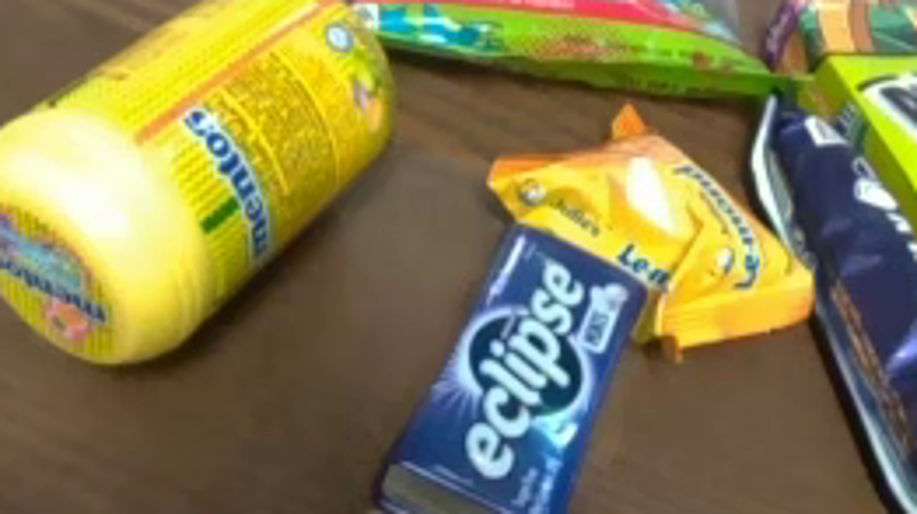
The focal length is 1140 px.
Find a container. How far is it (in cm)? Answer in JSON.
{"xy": [145, 190], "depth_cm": 22.1}
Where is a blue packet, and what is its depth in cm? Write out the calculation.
Position in the image: (484, 459)
Endpoints: (450, 363), (591, 434)
Apparent span = sqrt((591 - 450)**2 + (434 - 363)**2) = 158 px
Physical span ~ 3.4 cm
Depth = focal length * physical span / apparent span = 1140 * 3.4 / 158 = 24.5 cm
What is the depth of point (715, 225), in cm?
28.6
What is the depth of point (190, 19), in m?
0.255
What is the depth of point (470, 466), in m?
0.234
